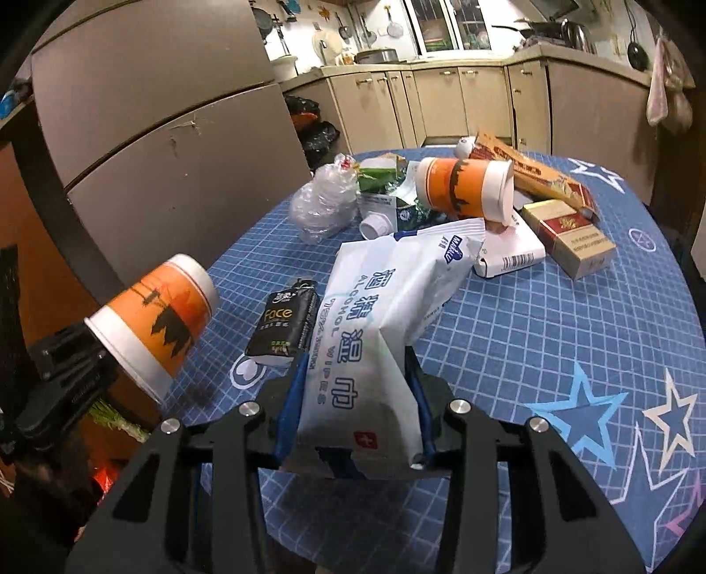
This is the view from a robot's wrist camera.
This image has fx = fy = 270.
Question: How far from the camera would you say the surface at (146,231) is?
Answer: In camera coordinates, the surface at (146,231) has a depth of 36.4 cm.

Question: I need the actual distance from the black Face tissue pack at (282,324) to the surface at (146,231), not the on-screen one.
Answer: The real-world distance between the black Face tissue pack at (282,324) and the surface at (146,231) is approximately 38.4 cm.

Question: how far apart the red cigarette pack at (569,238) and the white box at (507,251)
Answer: The segment joining the red cigarette pack at (569,238) and the white box at (507,251) has a length of 6.2 cm.

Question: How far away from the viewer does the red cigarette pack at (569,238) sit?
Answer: The camera sees the red cigarette pack at (569,238) at a depth of 16.9 cm.

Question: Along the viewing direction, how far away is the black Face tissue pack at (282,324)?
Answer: The black Face tissue pack at (282,324) lies at roughly 19.1 cm from the camera.

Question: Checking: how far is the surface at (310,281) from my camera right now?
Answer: The surface at (310,281) has a depth from the camera of 24.8 cm.

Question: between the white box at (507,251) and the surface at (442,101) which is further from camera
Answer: Measured from the camera, the farther of the white box at (507,251) and the surface at (442,101) is the surface at (442,101).

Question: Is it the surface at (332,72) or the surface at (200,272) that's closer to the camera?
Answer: Comparing the surface at (332,72) with the surface at (200,272), the nearer to the camera is the surface at (200,272).

